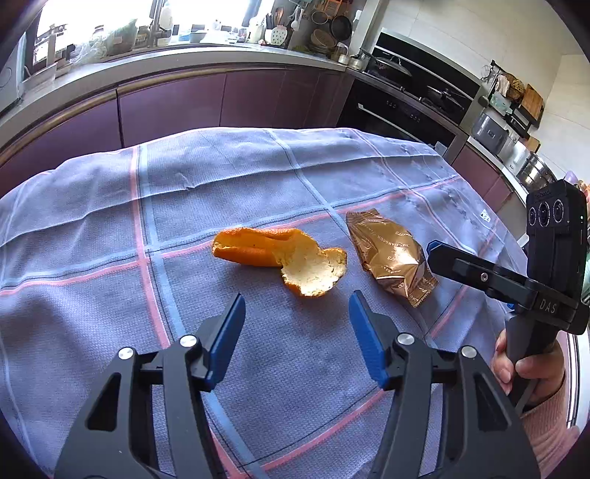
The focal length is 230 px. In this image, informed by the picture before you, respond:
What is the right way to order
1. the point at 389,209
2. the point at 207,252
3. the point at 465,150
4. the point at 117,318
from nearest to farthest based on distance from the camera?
the point at 117,318, the point at 207,252, the point at 389,209, the point at 465,150

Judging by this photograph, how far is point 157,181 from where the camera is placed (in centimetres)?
17.2

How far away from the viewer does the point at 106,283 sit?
4.34 inches

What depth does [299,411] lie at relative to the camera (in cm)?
10.2

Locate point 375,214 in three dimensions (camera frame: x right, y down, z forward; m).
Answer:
(0.081, -0.024, 0.226)

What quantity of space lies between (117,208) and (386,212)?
0.273 m

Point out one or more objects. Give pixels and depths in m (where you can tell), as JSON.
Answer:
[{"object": "crumpled gold foil wrapper", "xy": [390, 258], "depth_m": 0.178}, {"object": "checked tablecloth", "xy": [110, 258], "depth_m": 0.122}, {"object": "purple kitchen counter", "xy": [166, 62]}, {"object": "orange peel", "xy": [280, 254], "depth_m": 0.154}]

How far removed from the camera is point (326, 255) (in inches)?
6.17

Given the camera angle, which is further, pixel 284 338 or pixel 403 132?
pixel 403 132

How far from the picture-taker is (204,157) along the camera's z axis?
0.206 metres

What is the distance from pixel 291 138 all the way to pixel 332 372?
0.268 metres

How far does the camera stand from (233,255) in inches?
5.60

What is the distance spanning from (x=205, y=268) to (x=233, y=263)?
20 millimetres

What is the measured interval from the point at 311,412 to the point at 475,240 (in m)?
0.342

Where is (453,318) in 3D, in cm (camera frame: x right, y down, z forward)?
(15.2, 7.9, 17.3)

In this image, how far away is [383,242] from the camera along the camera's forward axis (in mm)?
191

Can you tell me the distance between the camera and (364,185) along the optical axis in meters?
0.270

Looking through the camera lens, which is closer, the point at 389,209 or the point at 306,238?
the point at 306,238
